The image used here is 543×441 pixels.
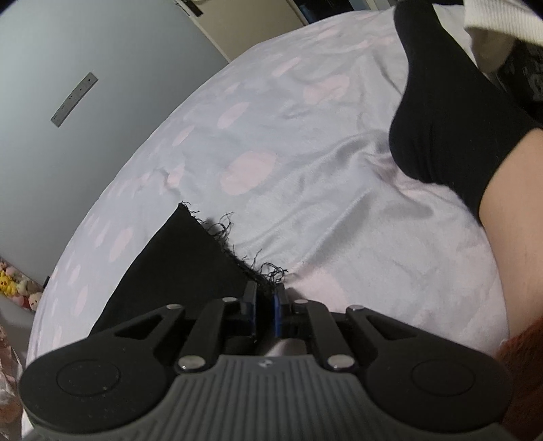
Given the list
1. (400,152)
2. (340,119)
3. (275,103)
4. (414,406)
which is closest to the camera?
(414,406)

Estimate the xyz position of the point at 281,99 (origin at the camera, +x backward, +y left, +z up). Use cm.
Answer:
(-33.8, -2.4, 18.5)

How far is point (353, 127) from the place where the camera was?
0.217 metres

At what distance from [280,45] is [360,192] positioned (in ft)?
2.183

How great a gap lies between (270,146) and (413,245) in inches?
7.61

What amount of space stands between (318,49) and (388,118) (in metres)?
0.332

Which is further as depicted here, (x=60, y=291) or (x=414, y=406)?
(x=60, y=291)

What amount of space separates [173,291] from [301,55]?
492 millimetres

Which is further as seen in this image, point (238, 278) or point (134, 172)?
point (134, 172)

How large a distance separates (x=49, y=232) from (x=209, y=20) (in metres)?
1.867

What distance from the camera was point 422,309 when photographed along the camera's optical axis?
4.24 inches

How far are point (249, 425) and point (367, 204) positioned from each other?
153 millimetres

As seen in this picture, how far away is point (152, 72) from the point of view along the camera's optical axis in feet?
4.323

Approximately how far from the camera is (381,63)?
252 mm

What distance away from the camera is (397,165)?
170 millimetres

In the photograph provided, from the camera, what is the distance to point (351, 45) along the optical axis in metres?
0.335

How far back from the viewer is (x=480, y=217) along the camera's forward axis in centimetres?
10.6

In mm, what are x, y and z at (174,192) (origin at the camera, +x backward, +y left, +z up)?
(-352, 132, 49)

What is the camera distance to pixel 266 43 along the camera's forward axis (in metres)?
0.751

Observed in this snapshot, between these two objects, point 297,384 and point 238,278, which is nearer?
point 297,384

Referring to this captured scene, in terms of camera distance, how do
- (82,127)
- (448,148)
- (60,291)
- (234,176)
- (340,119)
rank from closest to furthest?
1. (448,148)
2. (340,119)
3. (234,176)
4. (60,291)
5. (82,127)

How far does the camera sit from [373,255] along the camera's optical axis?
14.2cm

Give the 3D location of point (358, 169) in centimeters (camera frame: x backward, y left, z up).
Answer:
(-18.5, -7.2, 4.4)
